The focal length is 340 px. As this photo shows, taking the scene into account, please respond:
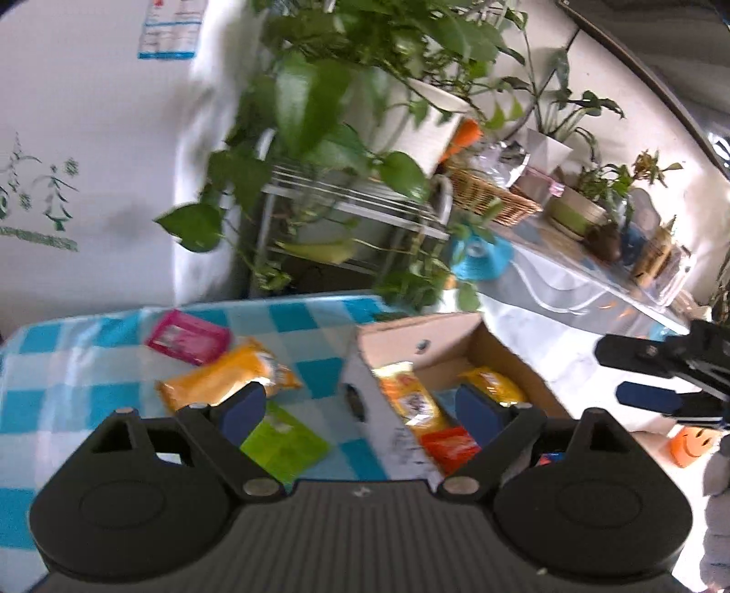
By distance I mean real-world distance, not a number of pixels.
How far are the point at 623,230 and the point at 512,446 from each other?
0.89 meters

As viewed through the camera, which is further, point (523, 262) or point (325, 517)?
point (523, 262)

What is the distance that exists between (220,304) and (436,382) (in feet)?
0.92

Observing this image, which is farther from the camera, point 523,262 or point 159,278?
point 523,262

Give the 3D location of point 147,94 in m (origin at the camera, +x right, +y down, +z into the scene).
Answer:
(-0.200, -0.199, 0.224)

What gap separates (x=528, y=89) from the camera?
56.3 centimetres

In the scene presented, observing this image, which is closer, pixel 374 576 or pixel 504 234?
pixel 374 576

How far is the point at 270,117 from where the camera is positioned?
0.23m

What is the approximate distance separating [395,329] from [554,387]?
1.826ft

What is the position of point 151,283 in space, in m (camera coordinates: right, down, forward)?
(-0.251, -0.028, 0.352)

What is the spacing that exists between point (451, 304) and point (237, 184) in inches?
14.25

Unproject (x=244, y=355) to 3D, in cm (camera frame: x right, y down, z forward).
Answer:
(-10.2, 4.2, 28.4)

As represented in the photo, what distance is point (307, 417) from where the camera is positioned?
12.11 inches

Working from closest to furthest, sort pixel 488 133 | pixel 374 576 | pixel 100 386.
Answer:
pixel 374 576 < pixel 100 386 < pixel 488 133

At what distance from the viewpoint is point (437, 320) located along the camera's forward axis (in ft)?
1.16

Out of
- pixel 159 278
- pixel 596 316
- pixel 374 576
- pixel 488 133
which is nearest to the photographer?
pixel 374 576

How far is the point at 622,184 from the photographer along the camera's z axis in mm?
568

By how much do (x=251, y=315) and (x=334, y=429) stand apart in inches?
7.38

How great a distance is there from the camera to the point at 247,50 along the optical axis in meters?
0.31

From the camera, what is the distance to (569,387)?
0.67m

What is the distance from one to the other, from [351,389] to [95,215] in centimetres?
34.7

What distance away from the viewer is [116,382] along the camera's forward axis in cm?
26.3

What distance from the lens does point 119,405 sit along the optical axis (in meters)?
0.24
